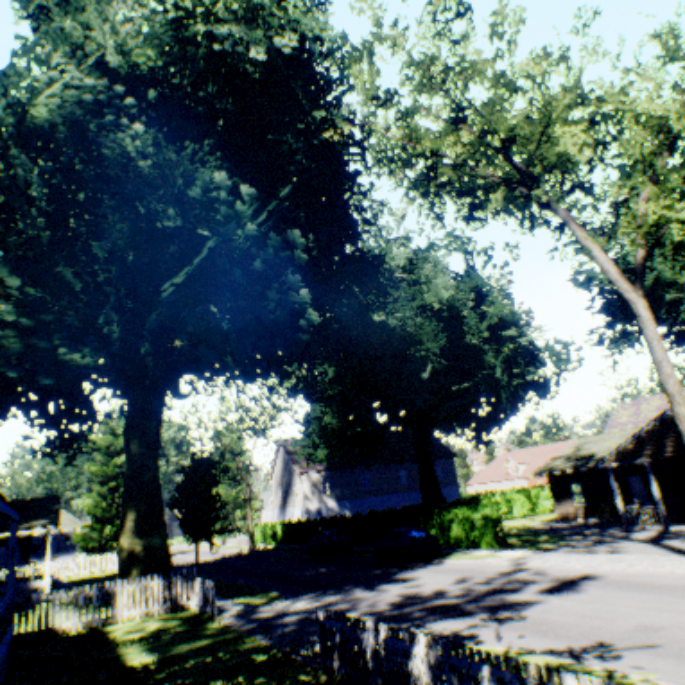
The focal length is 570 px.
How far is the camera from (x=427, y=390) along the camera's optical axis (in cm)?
5850

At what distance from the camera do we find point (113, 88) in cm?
1765

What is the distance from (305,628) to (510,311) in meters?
38.5

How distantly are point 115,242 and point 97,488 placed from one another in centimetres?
5018

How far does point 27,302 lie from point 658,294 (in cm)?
3926

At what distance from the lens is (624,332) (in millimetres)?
49046

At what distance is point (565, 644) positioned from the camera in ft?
43.5

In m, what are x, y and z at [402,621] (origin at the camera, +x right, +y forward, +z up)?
(1.71, 17.49, -8.02)

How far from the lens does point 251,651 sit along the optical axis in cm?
1625

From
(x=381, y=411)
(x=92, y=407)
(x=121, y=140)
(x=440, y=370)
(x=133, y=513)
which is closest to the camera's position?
(x=121, y=140)

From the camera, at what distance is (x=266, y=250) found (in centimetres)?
1810

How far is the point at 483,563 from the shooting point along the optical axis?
27.4m

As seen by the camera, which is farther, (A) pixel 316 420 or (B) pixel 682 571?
(A) pixel 316 420

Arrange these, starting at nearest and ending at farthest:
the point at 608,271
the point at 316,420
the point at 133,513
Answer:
the point at 608,271 → the point at 133,513 → the point at 316,420

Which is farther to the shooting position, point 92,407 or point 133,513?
point 92,407

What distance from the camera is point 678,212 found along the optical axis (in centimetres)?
2017

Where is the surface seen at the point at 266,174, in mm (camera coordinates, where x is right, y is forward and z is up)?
(-3104, 22621, 6851)

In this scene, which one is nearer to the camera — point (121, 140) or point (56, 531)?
point (121, 140)

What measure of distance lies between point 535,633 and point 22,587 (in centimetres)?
3664

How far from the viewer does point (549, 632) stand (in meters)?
14.3

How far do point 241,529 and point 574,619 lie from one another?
6625cm

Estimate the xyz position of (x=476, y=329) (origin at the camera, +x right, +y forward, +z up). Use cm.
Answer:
(1173, 5123, 142)

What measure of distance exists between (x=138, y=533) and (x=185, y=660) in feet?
37.9
